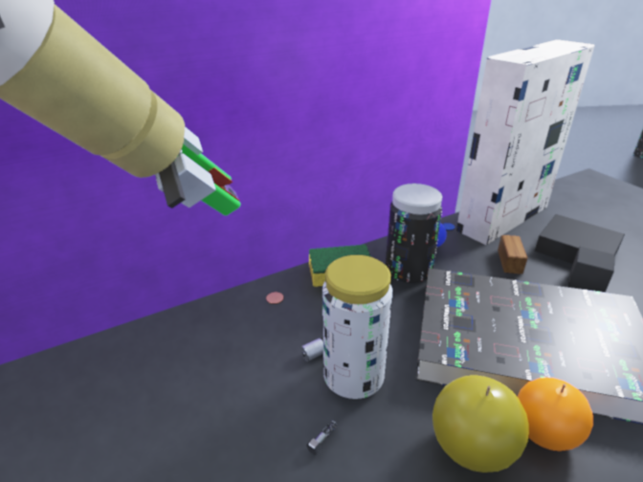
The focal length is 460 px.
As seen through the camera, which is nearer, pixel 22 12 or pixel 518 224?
pixel 22 12

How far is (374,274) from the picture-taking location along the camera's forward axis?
0.427 meters

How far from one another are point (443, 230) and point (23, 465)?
589 millimetres

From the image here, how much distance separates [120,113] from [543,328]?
486 mm

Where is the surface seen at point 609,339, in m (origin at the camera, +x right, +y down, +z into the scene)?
(0.321, 0.110, 0.509)

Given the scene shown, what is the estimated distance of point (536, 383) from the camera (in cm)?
43.4

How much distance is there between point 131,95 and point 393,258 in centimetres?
43.1

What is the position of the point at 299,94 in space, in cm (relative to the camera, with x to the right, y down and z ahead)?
(-4.7, -30.6, 94.8)

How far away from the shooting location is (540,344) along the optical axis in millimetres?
504

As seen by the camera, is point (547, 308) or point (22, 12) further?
point (547, 308)

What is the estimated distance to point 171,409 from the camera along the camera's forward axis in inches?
18.75

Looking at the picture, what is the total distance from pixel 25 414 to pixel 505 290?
1.863 feet

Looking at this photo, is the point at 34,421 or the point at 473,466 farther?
the point at 34,421

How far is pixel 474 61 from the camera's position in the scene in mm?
1145

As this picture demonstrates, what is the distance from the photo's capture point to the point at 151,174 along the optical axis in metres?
0.331

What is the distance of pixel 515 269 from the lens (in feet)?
2.169

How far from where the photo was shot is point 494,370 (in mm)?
475

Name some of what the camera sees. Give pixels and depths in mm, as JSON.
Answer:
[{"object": "bolt", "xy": [321, 437], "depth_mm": 437}, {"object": "block", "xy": [512, 254], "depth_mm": 654}, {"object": "jar", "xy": [356, 325], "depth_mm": 422}]
